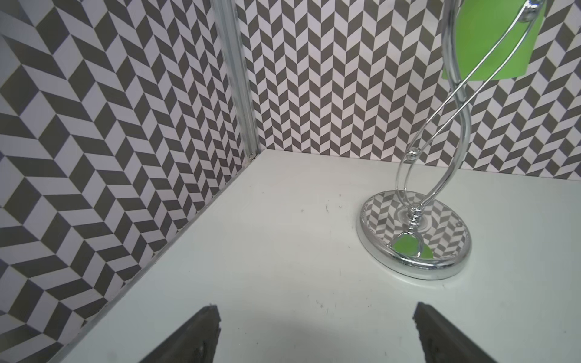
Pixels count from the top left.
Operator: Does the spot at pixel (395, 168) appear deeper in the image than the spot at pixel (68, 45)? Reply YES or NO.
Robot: YES
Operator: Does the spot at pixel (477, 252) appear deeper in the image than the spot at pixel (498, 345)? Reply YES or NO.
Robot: YES
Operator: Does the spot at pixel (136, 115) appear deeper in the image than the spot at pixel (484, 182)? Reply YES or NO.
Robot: NO
